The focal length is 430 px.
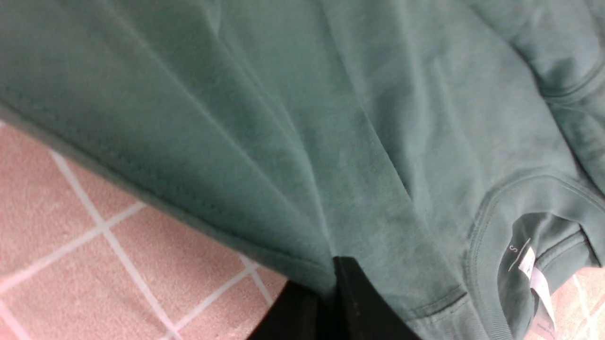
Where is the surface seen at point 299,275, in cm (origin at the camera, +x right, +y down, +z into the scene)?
(-0.3, 2.3, 10.1)

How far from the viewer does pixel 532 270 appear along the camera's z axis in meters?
0.294

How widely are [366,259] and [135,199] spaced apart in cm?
11.6

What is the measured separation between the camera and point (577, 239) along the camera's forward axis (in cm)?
32.2

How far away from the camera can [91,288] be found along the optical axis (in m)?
0.162

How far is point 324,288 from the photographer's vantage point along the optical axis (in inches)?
3.79

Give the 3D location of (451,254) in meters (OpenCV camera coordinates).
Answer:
(0.081, 0.045, 0.251)

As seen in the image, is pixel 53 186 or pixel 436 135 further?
pixel 436 135

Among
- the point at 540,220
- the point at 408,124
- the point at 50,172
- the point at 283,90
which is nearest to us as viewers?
the point at 50,172

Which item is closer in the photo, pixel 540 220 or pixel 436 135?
pixel 436 135

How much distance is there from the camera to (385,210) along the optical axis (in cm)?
22.6

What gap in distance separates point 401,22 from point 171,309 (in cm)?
18.3

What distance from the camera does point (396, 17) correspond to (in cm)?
23.1

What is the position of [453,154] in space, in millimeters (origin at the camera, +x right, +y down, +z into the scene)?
(85, -14, 256)

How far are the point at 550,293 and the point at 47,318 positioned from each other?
0.306 meters

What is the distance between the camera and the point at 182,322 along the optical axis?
178mm

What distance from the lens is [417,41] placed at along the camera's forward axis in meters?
0.239

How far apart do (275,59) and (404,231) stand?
4.42 inches

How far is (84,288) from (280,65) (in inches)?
4.89

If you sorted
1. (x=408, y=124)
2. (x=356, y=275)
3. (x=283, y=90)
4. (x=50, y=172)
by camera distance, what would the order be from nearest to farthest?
(x=356, y=275)
(x=50, y=172)
(x=283, y=90)
(x=408, y=124)

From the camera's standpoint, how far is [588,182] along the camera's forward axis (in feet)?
1.066

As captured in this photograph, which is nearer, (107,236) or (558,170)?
(107,236)

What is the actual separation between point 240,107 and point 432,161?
0.120m
